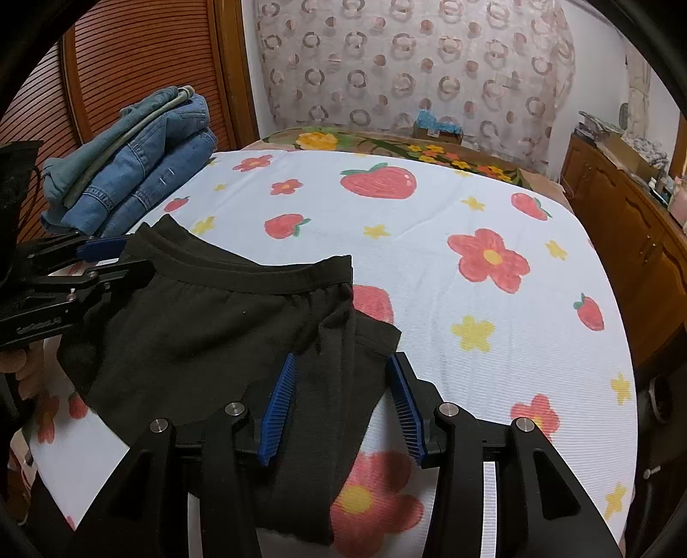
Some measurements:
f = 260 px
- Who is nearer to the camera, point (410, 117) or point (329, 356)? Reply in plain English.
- Point (329, 356) is the nearer one.
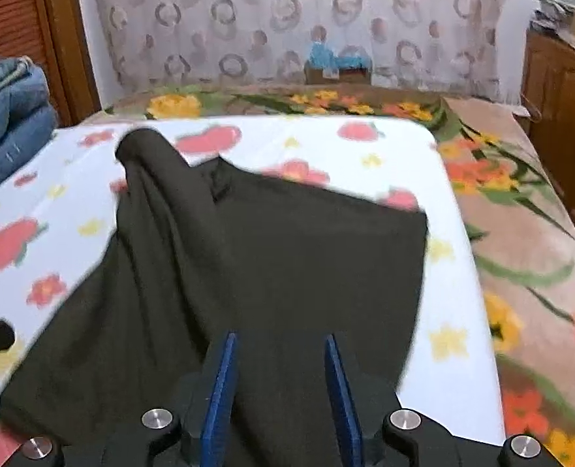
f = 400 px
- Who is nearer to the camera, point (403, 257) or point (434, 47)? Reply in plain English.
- Point (403, 257) is the nearer one.
